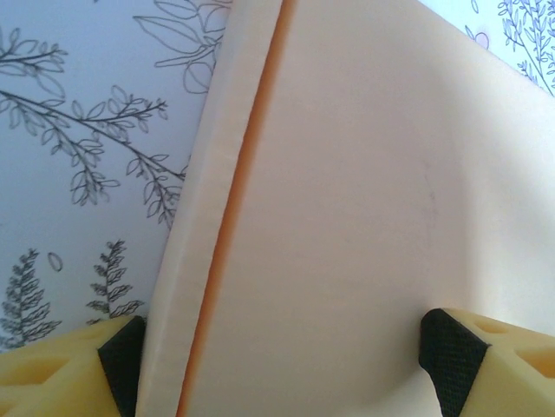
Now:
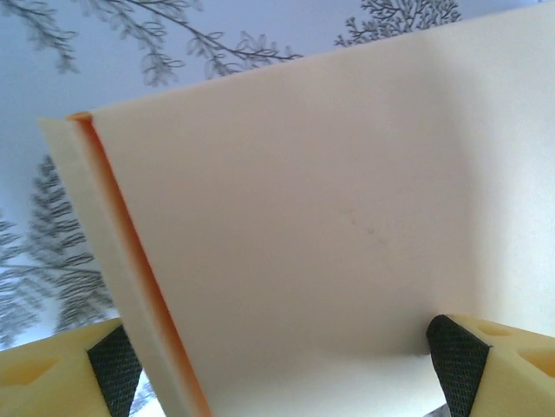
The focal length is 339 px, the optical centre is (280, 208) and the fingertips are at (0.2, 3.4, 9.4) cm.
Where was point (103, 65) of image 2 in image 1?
[24, 180]
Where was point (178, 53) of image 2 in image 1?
[114, 172]
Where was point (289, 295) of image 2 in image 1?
out of view
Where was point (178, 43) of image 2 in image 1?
[116, 162]
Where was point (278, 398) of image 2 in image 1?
out of view
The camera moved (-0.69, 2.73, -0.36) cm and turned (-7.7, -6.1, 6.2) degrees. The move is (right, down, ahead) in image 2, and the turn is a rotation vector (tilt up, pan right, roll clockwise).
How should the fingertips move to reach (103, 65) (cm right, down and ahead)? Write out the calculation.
Match in image 1: (24, 180)
Lens distortion: small
With the camera's turn undone = (24, 180) rotated by (7.7, 6.1, -6.2) degrees = (70, 162)
Disparity in y = 162 - 65 = 97 px
Pixels from centre = 162 - 208 = -46 px
Depth = (focal length * move down - pixels from centre * move ahead) / disparity = (339 * 2.73 - (-46) * (-0.36)) / 97 = (925.47 - 16.56) / 97 = 908.91 / 97 = 9.4 cm
Right of the camera = (x - centre x) * depth / focal length = (103 - 280) * 9.4 / 339 = -4.9 cm
Down from the camera = (y - centre y) * depth / focal length = (65 - 208) * 9.4 / 339 = -4.0 cm
From the fingertips = (right, down, depth) - fingertips = (-4.9, -4.0, 9.4) - (0.2, 3.4, 9.4) = (-5.1, -7.4, 0.0) cm
Is that point where the fingertips would close? no
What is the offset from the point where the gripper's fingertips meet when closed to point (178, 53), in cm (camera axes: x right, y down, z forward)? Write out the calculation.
Match in image 1: (114, 172)
Lens distortion: small
With the camera's turn undone = (114, 172) rotated by (7.7, 6.1, -6.2) degrees = (149, 144)
Disparity in y = 144 - 53 = 91 px
Pixels from centre = 144 - 208 = -64 px
Depth = (focal length * move down - pixels from centre * move ahead) / disparity = (339 * 2.73 - (-64) * (-0.36)) / 91 = (925.47 - 23.04) / 91 = 902.43 / 91 = 9.9 cm
Right of the camera = (x - centre x) * depth / focal length = (178 - 280) * 9.9 / 339 = -3.0 cm
Down from the camera = (y - centre y) * depth / focal length = (53 - 208) * 9.9 / 339 = -4.5 cm
From the fingertips = (right, down, depth) - fingertips = (-3.0, -4.5, 9.9) - (0.2, 3.4, 9.4) = (-3.2, -7.9, 0.5) cm
Is that point where the fingertips would close? no
